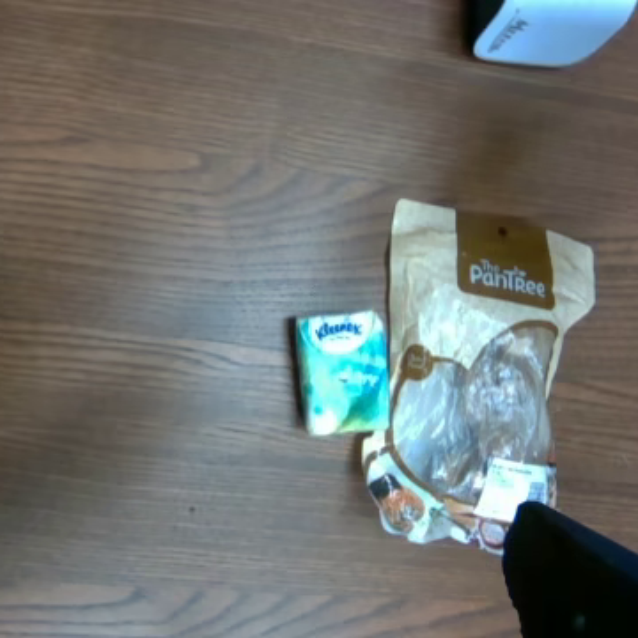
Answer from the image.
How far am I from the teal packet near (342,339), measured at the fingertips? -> ~27.5cm.
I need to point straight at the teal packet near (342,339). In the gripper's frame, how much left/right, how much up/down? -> 6.8cm to the right / 9.7cm down.
